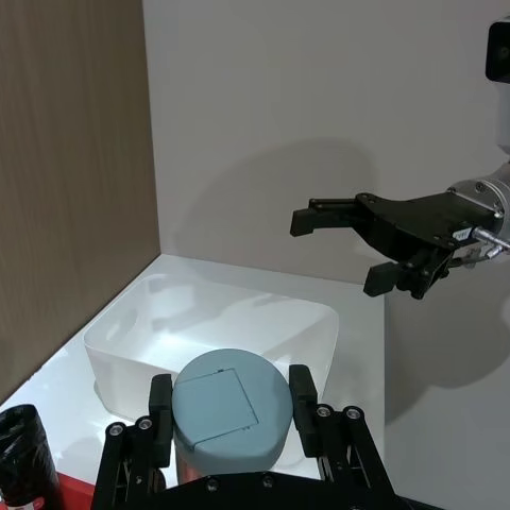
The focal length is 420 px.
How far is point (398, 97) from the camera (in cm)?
69.4
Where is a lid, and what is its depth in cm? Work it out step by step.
Location: (227, 409)
Edge pixels: (173, 413), (292, 409)
Size in pixels = sqrt((292 - 173)^2 + (413 - 409)^2) = 119 px
Actual size: about 4.8 cm
Distance = focal length * actual size / size in pixels = 420 * 4.8 / 119 = 16.9 cm
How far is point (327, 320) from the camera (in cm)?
58.0
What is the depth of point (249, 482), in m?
0.135
